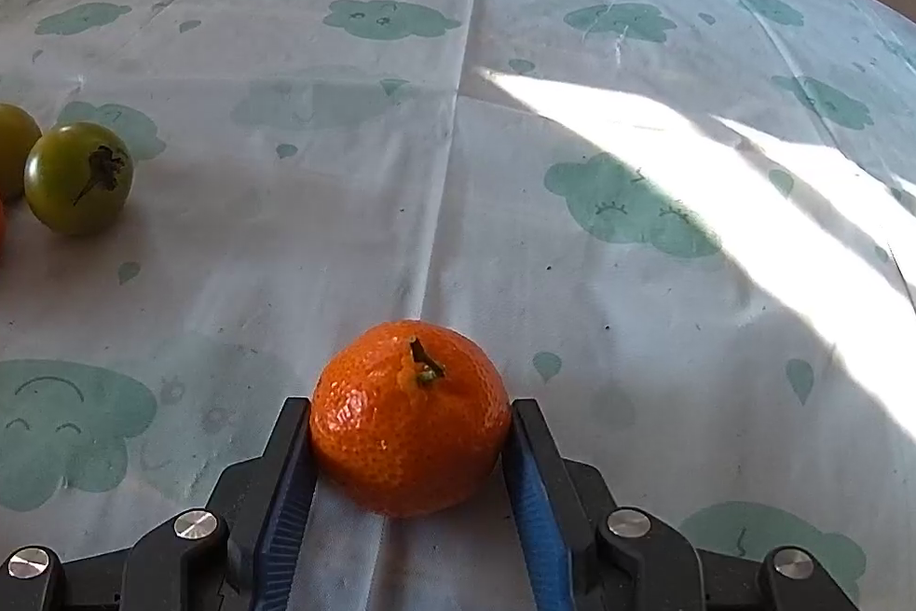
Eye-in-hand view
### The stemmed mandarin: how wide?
Around 1.5 inches across.

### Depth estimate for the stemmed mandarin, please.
Around 3.8 inches.

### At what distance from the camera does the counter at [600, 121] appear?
About 8.1 inches from the camera.

